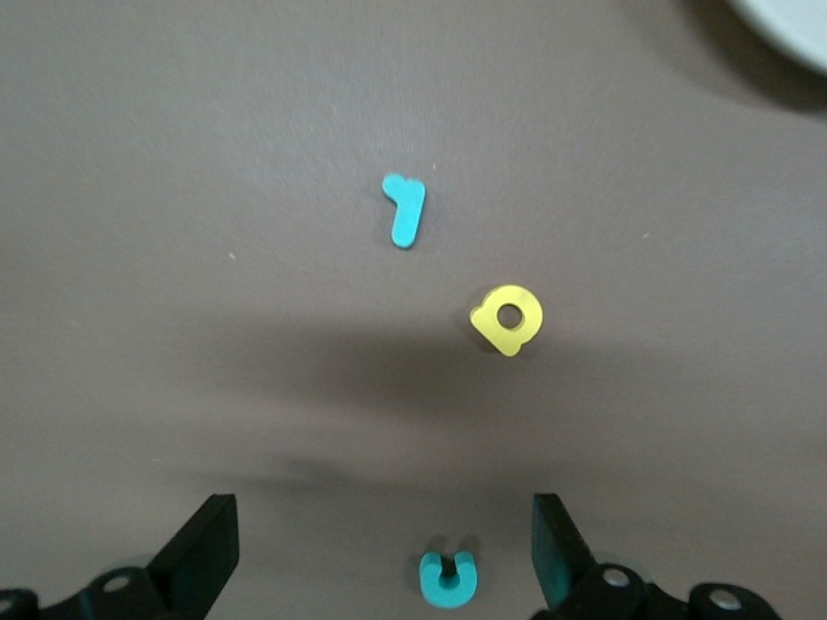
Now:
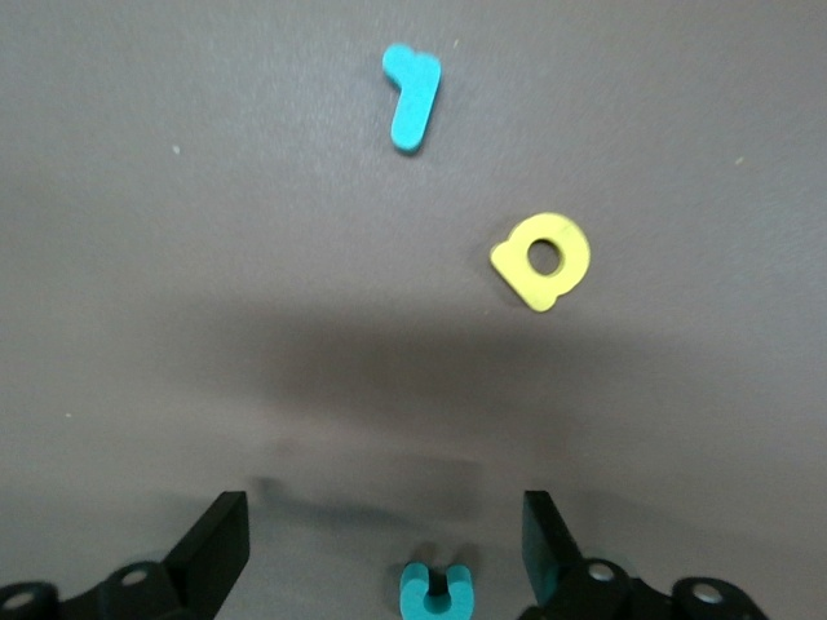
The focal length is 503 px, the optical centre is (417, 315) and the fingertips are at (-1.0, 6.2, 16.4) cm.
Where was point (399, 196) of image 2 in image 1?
[400, 277]
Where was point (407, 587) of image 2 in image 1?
[425, 571]
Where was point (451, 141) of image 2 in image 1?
[436, 237]
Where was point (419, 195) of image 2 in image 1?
[414, 275]
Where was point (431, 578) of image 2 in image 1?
[443, 562]
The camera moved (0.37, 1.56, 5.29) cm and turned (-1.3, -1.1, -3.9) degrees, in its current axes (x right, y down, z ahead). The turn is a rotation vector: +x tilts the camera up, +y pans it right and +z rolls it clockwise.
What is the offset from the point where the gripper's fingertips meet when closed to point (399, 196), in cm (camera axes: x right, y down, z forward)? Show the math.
Match in image 1: (400, 277)
Lens distortion: small
Without the rotation = (400, 277) rotated by (1.3, 1.1, 3.9) degrees = (413, 265)
Disparity in y = 265 − 196 = 69 px
Pixels from centre = 265 − 315 = -50 px
Depth = (focal length × move down − pixels from centre × move ahead) / disparity = (503 × 1.56 − (-50) × 5.29) / 69 = (784.68 − (-264.5)) / 69 = 1049.18 / 69 = 15.2 cm
Right of the camera = (x − centre x) × depth / focal length = (399 − 417) × 15.2 / 503 = -0.5 cm
Down from the camera = (y − centre y) × depth / focal length = (196 − 315) × 15.2 / 503 = -3.6 cm
Offset = (right, down, depth) − fingertips = (-0.5, -3.6, 15.2) − (-1.0, 6.2, 16.4) = (0.5, -9.8, -1.2) cm
Is that point where the fingertips would close? no
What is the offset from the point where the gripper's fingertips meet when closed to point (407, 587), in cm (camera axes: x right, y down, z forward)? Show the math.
Match in image 1: (425, 571)
Lens distortion: small
Without the rotation = (425, 571) rotated by (1.3, 1.1, 3.9) degrees = (418, 557)
Disparity in y = 557 − 587 = -30 px
Pixels from centre = 557 − 315 = 242 px
Depth = (focal length × move down − pixels from centre × move ahead) / disparity = (503 × 1.56 − 242 × 5.29) / (-30) = (784.68 − 1280.18) / (-30) = -495.5 / (-30) = 16.5 cm
Right of the camera = (x − centre x) × depth / focal length = (407 − 417) × 16.5 / 503 = -0.3 cm
Down from the camera = (y − centre y) × depth / focal length = (587 − 315) × 16.5 / 503 = 8.9 cm
Offset = (right, down, depth) − fingertips = (-0.3, 8.9, 16.5) − (-1.0, 6.2, 16.4) = (0.7, 2.7, 0.1) cm
Is that point where the fingertips would close? no
